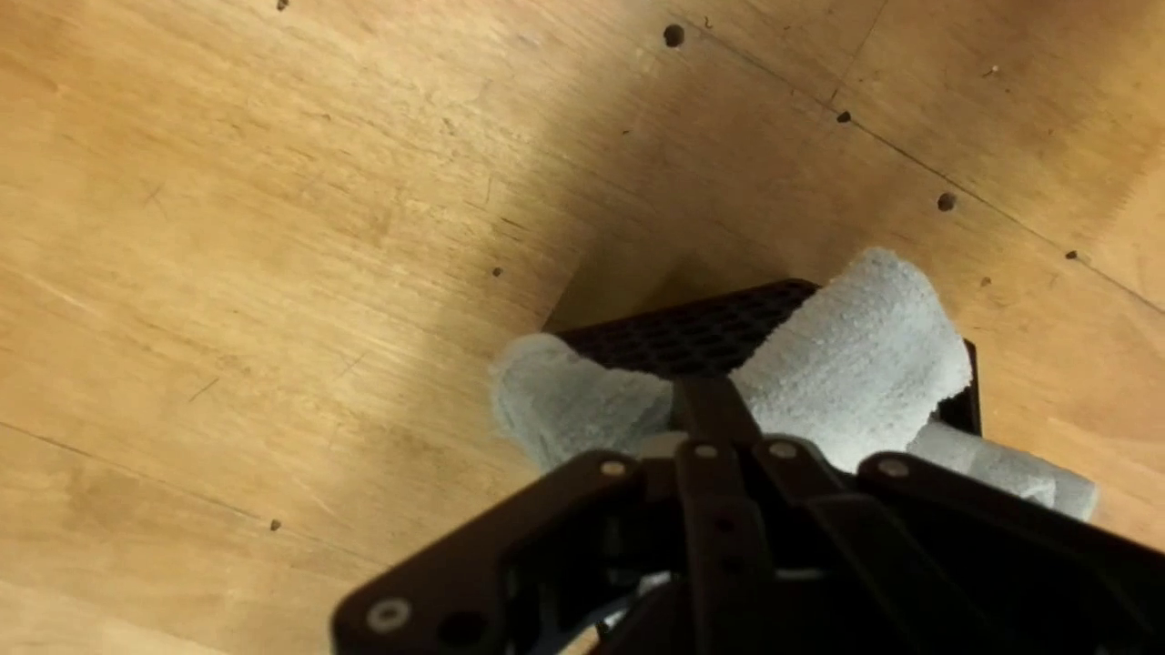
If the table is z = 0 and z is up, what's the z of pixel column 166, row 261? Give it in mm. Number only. 0
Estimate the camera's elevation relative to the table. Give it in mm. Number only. 319
